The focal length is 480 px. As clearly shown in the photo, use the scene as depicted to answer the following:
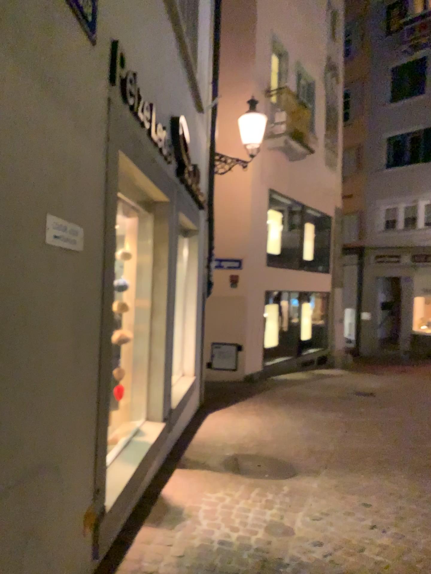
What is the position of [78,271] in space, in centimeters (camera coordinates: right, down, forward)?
(-56, -4, 198)

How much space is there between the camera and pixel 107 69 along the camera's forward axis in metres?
2.25

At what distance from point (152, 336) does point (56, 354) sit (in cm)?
249

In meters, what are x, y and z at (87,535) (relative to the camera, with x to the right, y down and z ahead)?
(-0.58, 1.16, 2.19)

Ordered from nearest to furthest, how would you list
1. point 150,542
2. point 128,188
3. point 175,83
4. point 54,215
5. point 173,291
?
point 54,215
point 150,542
point 128,188
point 175,83
point 173,291

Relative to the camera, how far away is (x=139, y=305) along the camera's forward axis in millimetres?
4141

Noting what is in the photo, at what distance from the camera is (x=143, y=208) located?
404 centimetres

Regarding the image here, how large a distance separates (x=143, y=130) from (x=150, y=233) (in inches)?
51.9

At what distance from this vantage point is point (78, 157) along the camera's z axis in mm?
1894

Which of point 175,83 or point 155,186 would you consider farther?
point 175,83

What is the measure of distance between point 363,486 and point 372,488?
0.07m

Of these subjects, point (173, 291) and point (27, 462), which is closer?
point (27, 462)

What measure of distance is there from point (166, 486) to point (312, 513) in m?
1.07

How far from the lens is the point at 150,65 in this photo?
306 centimetres

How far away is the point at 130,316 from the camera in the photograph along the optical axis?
403cm

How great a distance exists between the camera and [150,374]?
4305 millimetres

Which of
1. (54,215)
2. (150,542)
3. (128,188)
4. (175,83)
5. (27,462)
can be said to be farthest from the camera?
(175,83)

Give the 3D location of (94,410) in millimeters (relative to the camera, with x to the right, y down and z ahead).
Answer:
(-571, 615, 2279)

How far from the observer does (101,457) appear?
236 cm

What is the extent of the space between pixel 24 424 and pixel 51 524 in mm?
512

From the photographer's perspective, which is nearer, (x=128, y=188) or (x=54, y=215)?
(x=54, y=215)

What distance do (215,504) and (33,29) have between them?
302 centimetres

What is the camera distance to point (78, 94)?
1.86m
